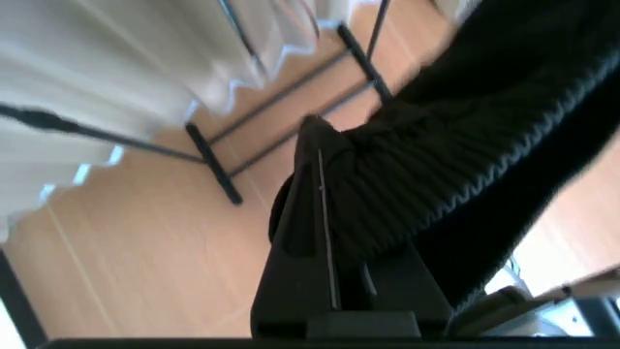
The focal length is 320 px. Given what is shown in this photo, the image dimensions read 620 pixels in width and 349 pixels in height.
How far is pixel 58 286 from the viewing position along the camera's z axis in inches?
52.63

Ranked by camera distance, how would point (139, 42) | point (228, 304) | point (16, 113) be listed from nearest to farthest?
point (16, 113)
point (139, 42)
point (228, 304)

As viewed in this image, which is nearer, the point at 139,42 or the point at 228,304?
the point at 139,42

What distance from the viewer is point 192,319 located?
1.277 meters

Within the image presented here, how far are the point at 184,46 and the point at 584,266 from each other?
157.6 cm

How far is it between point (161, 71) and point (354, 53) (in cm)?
73.2

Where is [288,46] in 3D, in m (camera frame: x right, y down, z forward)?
(-0.078, -0.507, 1.269)

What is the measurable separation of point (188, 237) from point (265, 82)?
71.4 cm

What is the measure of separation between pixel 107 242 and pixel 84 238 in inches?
4.10

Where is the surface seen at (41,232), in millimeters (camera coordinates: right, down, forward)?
(-1158, 259, 1365)

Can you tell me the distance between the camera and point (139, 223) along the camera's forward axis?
132.9cm

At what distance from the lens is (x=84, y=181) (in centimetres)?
136.5

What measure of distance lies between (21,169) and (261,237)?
2.816 feet

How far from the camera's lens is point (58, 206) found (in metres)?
1.367

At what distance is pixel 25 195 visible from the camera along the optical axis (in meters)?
1.251

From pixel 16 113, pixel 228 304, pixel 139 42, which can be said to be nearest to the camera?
pixel 16 113

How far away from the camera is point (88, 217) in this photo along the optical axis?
1351 millimetres

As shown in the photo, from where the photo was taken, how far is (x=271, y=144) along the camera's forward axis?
129.6 cm

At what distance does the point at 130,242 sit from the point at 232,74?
82.1cm

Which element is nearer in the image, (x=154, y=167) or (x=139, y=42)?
(x=139, y=42)

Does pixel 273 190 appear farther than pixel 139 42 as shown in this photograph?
Yes

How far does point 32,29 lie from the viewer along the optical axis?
0.614 m

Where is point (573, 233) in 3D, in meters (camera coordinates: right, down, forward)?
(0.996, 0.228, 1.182)
